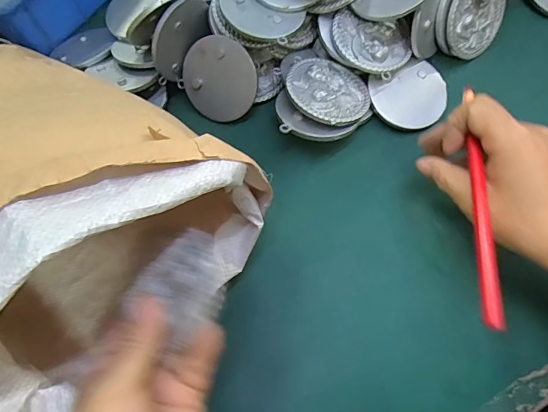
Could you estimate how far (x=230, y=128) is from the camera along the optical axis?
0.398 metres

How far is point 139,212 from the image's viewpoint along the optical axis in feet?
0.664

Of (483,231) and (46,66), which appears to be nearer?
(483,231)

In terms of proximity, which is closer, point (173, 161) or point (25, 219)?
point (25, 219)

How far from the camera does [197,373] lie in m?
0.240

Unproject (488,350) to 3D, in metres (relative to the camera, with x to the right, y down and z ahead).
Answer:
(0.155, 0.105, 0.302)

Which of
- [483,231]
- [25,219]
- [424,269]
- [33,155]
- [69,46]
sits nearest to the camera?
[25,219]

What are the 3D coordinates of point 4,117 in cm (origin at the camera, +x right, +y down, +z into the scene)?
(-16.2, -5.3, 25.0)

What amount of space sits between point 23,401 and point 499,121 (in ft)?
1.082

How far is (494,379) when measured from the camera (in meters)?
0.295

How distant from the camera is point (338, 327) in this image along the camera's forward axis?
1.053 feet

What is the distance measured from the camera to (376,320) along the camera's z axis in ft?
1.054

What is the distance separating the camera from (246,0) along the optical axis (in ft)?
1.177

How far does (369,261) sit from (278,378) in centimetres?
11.4

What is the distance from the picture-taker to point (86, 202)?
20.0cm

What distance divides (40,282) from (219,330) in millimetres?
200

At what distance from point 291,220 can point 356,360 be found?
0.119 metres

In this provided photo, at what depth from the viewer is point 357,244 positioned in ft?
1.119

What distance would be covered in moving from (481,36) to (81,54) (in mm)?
393

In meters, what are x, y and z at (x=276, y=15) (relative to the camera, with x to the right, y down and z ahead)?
(0.002, -0.163, 0.355)

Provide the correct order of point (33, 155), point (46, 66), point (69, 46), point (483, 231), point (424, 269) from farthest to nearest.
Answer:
point (69, 46)
point (46, 66)
point (424, 269)
point (483, 231)
point (33, 155)

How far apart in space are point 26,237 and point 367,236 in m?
0.246

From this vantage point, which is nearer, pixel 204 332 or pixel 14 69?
pixel 204 332
